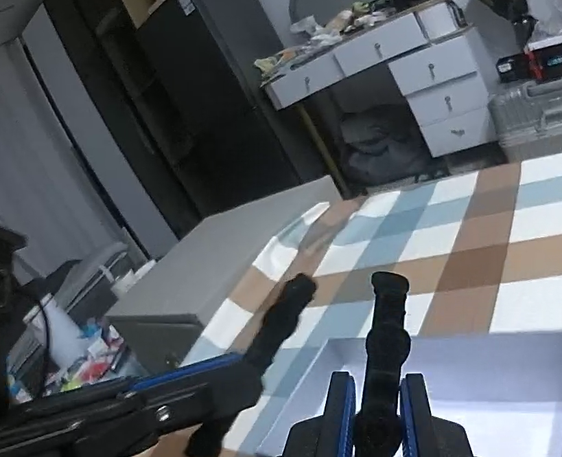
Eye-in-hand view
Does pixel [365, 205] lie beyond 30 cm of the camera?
yes
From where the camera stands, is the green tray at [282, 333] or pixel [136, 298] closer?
not visible
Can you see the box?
yes
